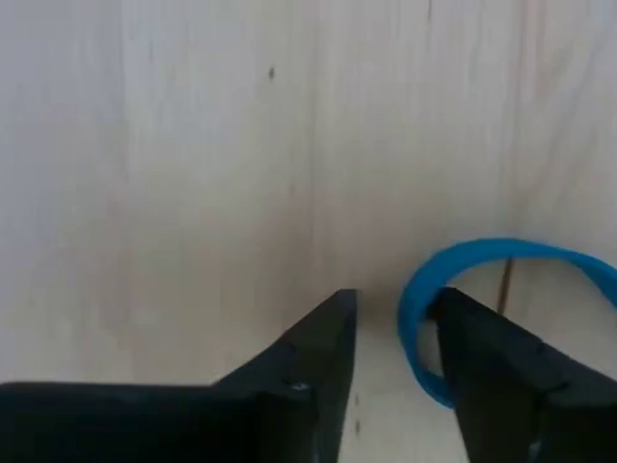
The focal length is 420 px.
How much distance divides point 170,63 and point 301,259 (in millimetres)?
55

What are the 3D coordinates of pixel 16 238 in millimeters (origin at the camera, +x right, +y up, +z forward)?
(-70, -2, 107)

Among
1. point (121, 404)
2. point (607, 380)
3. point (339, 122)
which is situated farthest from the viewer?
point (339, 122)

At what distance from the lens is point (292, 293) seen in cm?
10.4

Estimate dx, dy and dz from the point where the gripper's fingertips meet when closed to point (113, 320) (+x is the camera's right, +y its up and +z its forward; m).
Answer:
(-0.069, -0.002, 0.001)

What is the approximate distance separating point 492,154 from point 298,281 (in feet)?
0.19

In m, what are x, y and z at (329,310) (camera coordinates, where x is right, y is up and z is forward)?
(0.005, -0.018, 0.094)

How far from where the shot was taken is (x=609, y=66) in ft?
0.31

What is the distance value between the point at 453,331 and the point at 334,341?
1.09 inches

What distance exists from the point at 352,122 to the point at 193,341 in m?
0.07

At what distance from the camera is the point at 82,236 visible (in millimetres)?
106

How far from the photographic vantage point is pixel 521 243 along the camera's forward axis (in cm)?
9.9

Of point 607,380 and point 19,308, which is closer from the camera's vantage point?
point 607,380

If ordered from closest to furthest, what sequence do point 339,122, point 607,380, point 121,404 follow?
point 121,404, point 607,380, point 339,122

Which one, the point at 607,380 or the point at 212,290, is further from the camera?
the point at 212,290

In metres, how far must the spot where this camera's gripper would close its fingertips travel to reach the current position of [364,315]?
0.008

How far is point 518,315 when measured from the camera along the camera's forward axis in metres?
0.10

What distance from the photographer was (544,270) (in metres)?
0.10

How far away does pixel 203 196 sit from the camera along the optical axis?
103 millimetres

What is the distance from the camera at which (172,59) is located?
0.10m

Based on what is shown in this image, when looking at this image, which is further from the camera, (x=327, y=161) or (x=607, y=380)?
(x=327, y=161)

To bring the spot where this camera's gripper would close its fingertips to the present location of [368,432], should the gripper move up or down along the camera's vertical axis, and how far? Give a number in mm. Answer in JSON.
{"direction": "down", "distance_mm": 33}

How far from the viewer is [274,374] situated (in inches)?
2.49

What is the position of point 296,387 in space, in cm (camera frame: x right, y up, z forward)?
(-0.2, -2.3, 6.2)

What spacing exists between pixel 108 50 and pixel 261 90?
0.117 ft

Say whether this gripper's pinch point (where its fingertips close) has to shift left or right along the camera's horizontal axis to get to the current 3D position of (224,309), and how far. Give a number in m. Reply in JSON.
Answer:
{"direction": "left", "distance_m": 0.041}

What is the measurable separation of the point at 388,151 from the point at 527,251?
0.04m
